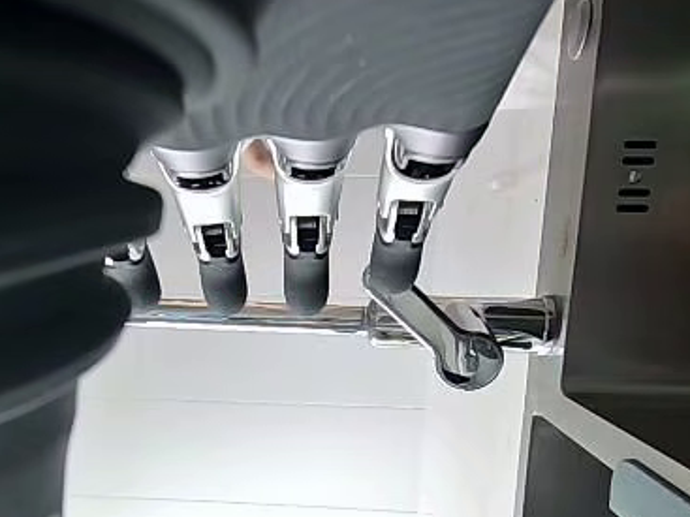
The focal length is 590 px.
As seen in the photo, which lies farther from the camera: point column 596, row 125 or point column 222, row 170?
From the camera's viewpoint, the farther of point column 596, row 125 and point column 222, row 170 is point column 596, row 125.
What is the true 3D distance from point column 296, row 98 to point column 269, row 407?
Straight-line distance, point column 296, row 98 to point column 269, row 407: 58.3 in.
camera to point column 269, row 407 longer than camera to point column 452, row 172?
yes
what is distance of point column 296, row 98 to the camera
Point column 296, row 98 appears at a camera distance of 3.5 in.
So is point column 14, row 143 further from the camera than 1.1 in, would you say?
yes
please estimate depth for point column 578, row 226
The distance from the camera to point column 578, row 226 is 16.2 in.
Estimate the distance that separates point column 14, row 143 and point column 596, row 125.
Point column 596, row 125 lies at a distance from point column 14, row 143 of about 16.2 in.
